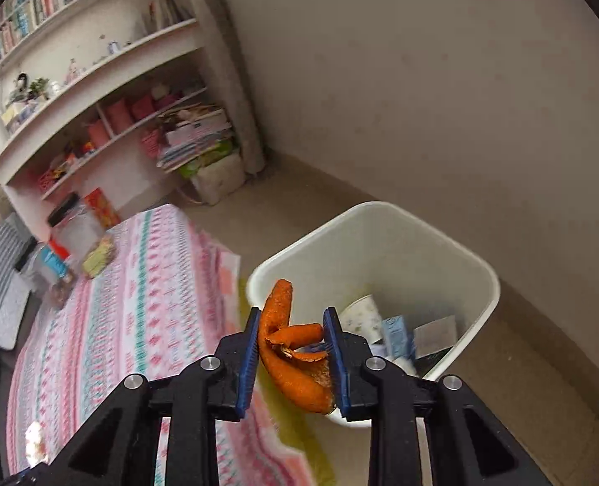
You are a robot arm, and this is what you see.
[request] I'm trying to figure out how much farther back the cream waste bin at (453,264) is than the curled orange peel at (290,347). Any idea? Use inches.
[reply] Just about 6.4 inches.
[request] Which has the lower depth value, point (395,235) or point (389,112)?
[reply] Point (395,235), by the look of it.
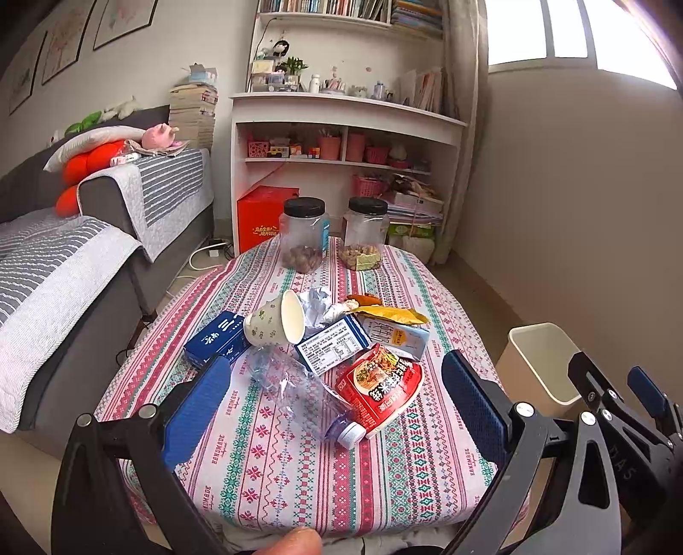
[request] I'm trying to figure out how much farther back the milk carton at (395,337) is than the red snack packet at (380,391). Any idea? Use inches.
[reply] Just about 3.9 inches.
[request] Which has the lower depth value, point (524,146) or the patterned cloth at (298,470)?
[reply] The patterned cloth at (298,470), by the look of it.
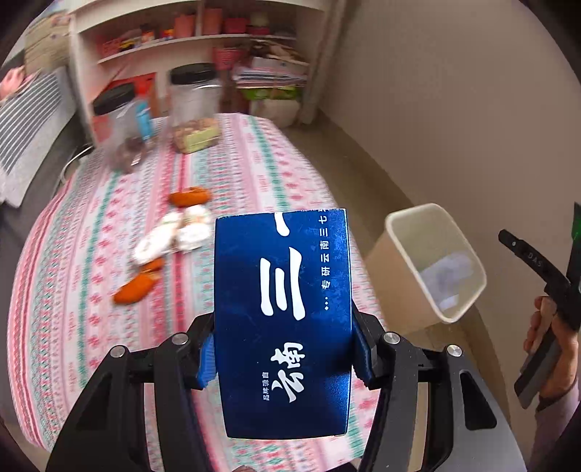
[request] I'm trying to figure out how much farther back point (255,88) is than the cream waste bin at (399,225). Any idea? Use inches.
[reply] Just about 14.5 inches.
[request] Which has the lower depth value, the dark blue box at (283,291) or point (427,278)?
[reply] The dark blue box at (283,291), by the look of it.
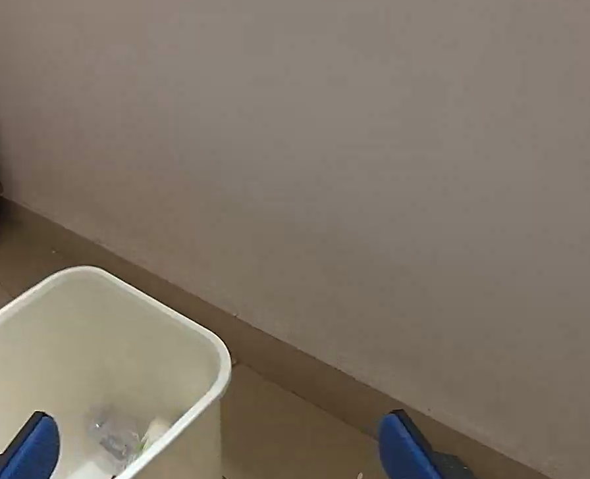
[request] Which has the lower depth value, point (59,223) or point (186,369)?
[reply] Point (186,369), by the look of it.
